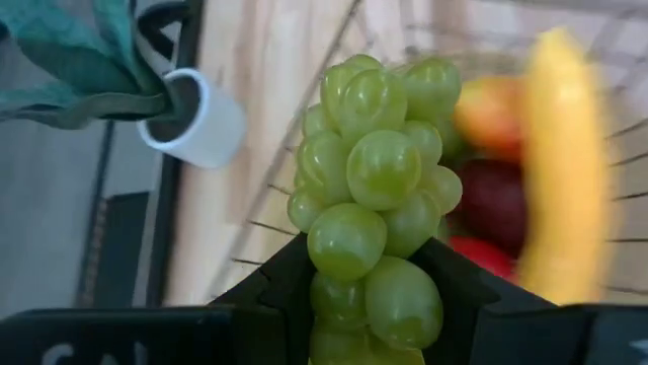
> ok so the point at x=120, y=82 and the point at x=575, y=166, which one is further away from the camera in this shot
point at x=120, y=82
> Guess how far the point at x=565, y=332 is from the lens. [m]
0.04
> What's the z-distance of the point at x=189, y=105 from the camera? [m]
0.36
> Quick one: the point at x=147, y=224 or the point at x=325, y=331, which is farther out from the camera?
point at x=147, y=224
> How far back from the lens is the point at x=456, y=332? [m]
0.07
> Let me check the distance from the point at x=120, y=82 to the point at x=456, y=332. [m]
0.33
